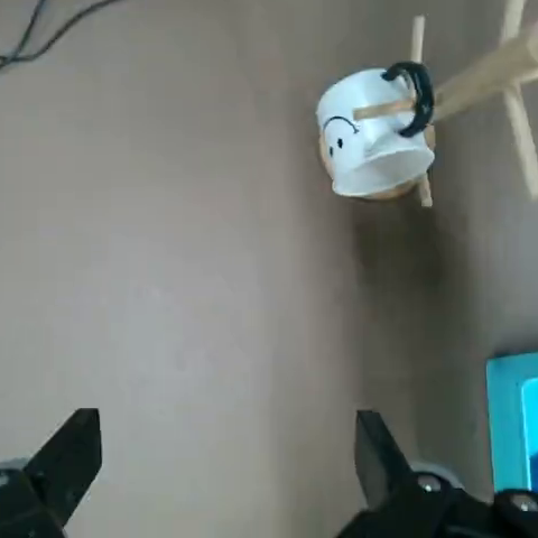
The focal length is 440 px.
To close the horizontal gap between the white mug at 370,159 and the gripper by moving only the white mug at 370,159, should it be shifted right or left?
left
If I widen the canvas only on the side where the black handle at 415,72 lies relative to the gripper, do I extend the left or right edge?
right
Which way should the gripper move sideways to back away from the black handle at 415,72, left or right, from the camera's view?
left
